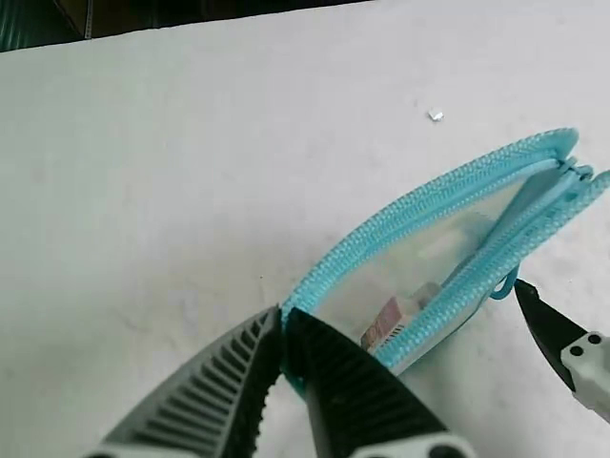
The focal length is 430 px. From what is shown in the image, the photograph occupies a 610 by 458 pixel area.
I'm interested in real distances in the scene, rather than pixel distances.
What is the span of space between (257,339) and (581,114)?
36.8cm

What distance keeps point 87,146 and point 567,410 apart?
0.411 metres

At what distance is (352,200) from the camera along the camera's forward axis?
0.340 meters

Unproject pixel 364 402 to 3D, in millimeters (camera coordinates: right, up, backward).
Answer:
(13, -37, -93)

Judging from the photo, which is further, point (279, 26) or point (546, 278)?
point (279, 26)

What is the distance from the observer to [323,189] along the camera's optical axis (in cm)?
34.5

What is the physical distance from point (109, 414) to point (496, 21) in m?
0.454

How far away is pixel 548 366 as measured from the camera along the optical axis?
11.27 inches

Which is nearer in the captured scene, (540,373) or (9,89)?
(540,373)

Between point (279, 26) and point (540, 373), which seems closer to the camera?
point (540, 373)

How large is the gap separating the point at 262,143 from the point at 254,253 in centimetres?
9.7

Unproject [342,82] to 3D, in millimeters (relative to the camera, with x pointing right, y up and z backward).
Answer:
(34, 130, -382)

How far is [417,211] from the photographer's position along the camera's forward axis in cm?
14.3

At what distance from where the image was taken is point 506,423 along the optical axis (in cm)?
27.4

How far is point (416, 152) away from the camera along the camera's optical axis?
354 mm

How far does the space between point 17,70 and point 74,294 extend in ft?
0.770

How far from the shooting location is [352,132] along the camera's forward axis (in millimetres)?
363

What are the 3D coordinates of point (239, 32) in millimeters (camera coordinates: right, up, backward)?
(-60, 185, -406)

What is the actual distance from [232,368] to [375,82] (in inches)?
13.11

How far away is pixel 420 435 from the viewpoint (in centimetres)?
8.3

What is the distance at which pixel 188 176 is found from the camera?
0.354m
